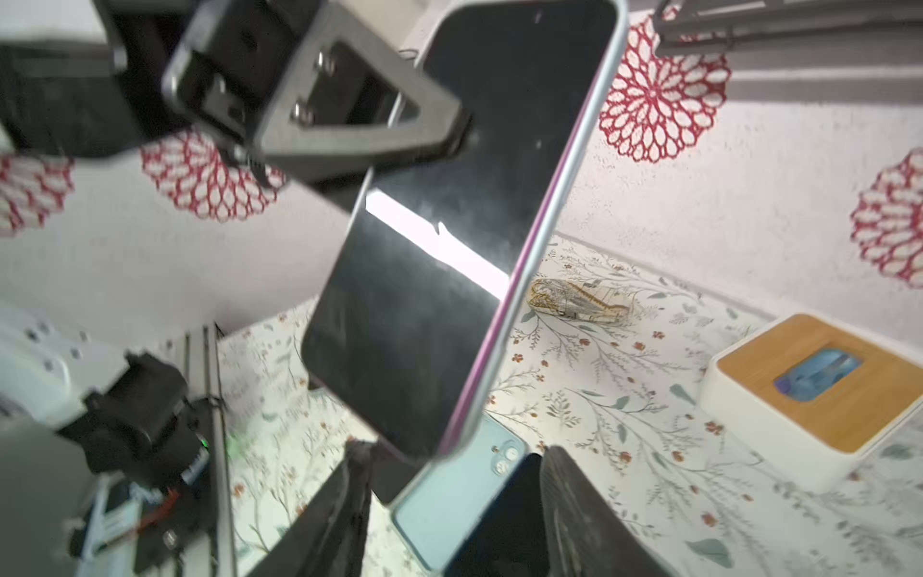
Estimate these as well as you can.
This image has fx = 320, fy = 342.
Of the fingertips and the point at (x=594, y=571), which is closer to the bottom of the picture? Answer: the point at (x=594, y=571)
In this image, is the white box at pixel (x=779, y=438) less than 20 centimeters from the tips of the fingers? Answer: no
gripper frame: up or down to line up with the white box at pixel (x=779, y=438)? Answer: down
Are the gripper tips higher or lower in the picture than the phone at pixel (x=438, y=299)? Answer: lower
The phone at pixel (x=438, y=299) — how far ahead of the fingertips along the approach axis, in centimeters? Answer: 2.9 centimeters
